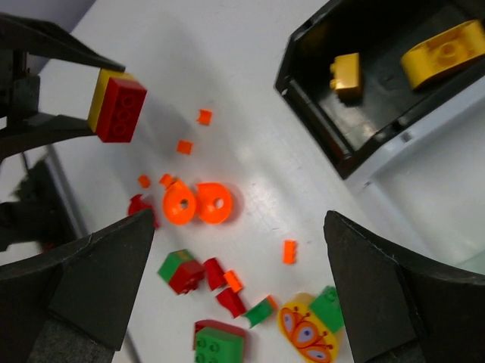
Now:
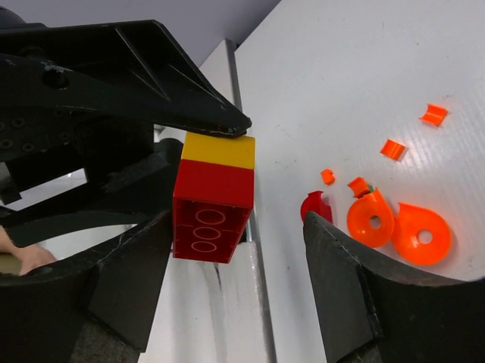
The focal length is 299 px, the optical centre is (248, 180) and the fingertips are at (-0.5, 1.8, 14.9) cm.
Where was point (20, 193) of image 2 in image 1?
out of view
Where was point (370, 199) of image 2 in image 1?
[176, 188]
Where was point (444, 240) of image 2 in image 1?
[230, 201]
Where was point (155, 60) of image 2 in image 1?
out of view
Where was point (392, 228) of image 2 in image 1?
[195, 204]
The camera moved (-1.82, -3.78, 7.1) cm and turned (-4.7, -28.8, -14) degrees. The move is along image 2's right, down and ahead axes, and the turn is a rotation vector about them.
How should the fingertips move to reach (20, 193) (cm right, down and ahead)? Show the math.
In image 1: out of view, so can't triangulate
Depth: about 19.0 cm
Right of the camera: about -14.7 cm
Down from the camera: about 0.9 cm
Offset = (right, down, depth) - fingertips = (-14.7, 0.9, 19.0) - (-0.5, 1.8, 14.9) = (-14.2, -0.9, 4.1) cm
Would the fingertips close on that exact spot? no
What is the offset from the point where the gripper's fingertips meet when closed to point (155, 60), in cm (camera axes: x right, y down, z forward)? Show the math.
In image 1: out of view, so can't triangulate
Depth: about 15.5 cm
Right of the camera = (x - centre x) * depth / focal length = (155 - 248) * 15.5 / 299 = -4.8 cm
Down from the camera = (y - centre y) * depth / focal length = (60 - 180) * 15.5 / 299 = -6.2 cm
Offset = (right, down, depth) - fingertips = (-4.8, -6.2, 15.5) - (-0.5, 1.8, 14.9) = (-4.3, -8.0, 0.6) cm
Would the fingertips close on that exact spot? no
